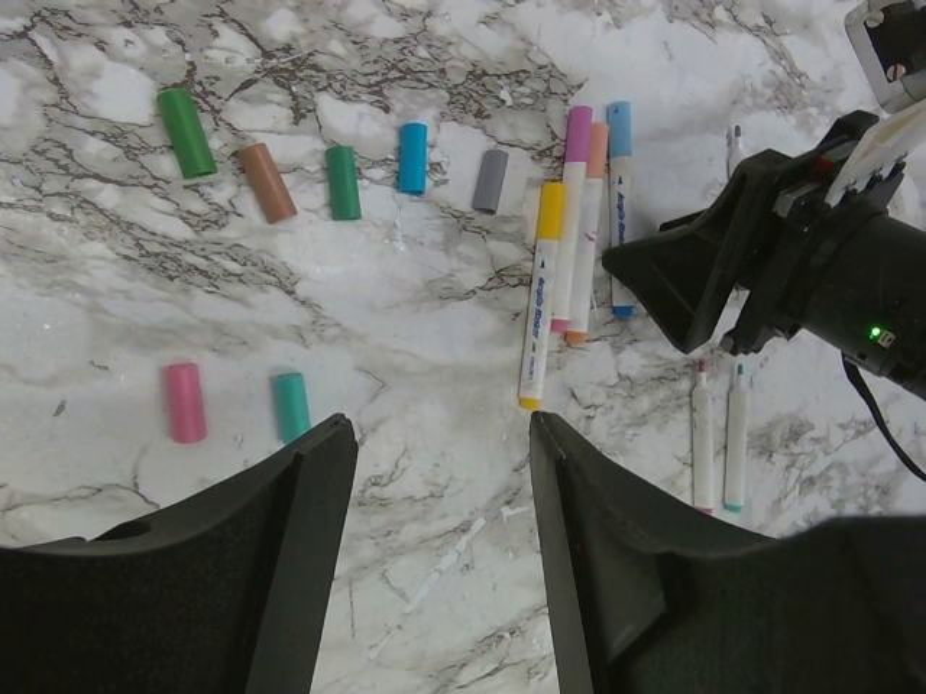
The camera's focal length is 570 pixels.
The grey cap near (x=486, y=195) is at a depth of 28 cm.
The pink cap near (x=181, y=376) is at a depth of 22 cm.
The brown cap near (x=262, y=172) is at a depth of 22 cm.
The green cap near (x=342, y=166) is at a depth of 24 cm.
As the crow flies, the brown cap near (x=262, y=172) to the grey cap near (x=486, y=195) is 11 cm.
